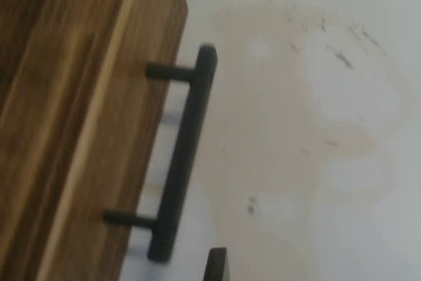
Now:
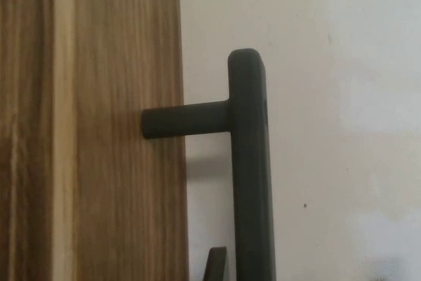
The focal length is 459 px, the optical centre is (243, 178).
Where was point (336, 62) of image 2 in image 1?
[262, 81]
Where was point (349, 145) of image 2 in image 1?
[257, 125]
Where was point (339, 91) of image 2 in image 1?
[260, 96]
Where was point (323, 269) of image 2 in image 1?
[224, 189]
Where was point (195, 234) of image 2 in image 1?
[156, 154]
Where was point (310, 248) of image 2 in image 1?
[220, 176]
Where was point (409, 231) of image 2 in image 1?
[276, 177]
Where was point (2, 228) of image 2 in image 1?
[79, 74]
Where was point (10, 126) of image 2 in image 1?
[94, 37]
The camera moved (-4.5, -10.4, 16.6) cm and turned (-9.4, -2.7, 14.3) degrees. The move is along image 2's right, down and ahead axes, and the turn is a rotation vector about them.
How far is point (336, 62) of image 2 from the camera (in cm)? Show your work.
Match in image 1: (262, 81)
Lens distortion: small
Corrected for the turn = (262, 81) rotated by (9.4, 2.7, -14.3) degrees = (249, -5)
Disparity in x = 249 - 336 = -87 px
Pixels from centre = 249 - 243 = 6 px
Depth = (focal length × move right - pixels from centre × move ahead) / disparity = (459 × (-4.5) - 6 × 16.6) / (-87) = (-2065.5 - 99.6) / (-87) = -2165.1 / (-87) = 24.9 cm
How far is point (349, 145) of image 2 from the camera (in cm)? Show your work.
Match in image 1: (257, 125)
Lens distortion: small
Corrected for the turn = (257, 125) rotated by (9.4, 2.7, -14.3) degrees = (256, 42)
Disparity in y = 42 - 145 = -103 px
Pixels from centre = 42 - 178 = -136 px
Depth = (focal length × move down - pixels from centre × move ahead) / disparity = (459 × (-10.4) - (-136) × 16.6) / (-103) = (-4773.6 - (-2257.6)) / (-103) = -2516 / (-103) = 24.4 cm
